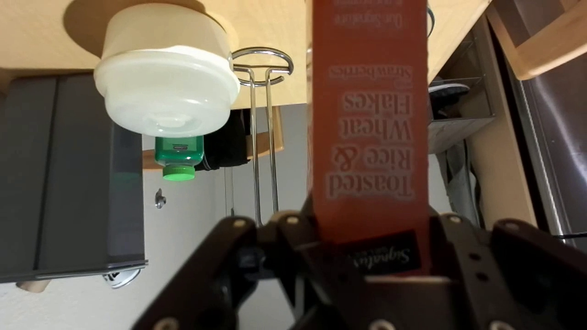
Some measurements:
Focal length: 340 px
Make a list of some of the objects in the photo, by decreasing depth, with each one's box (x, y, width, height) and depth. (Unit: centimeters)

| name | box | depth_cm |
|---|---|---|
| shoe rack | [428, 17, 69, 137] | 177.7 |
| black shoe | [428, 83, 42, 37] | 176.1 |
| wooden chair | [143, 106, 141, 64] | 95.7 |
| black bag | [195, 110, 54, 60] | 90.8 |
| green bottle | [155, 136, 49, 45] | 63.2 |
| wooden chair | [487, 0, 100, 80] | 49.5 |
| white plastic bowl | [94, 4, 146, 134] | 44.1 |

